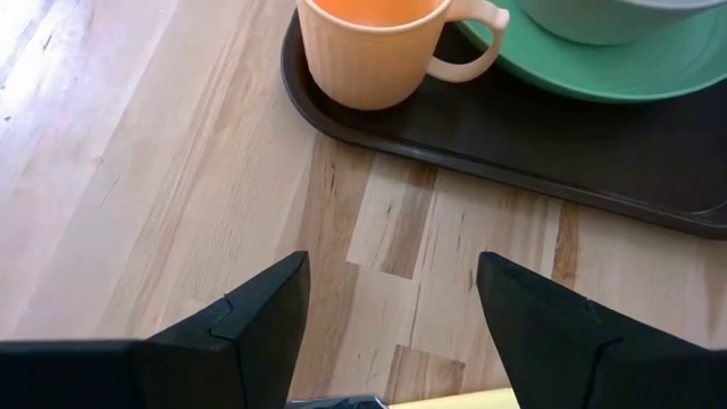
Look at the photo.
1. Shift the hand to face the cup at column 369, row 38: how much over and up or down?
Left by 0.9cm and up by 7.2cm.
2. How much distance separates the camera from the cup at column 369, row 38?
18.0cm.
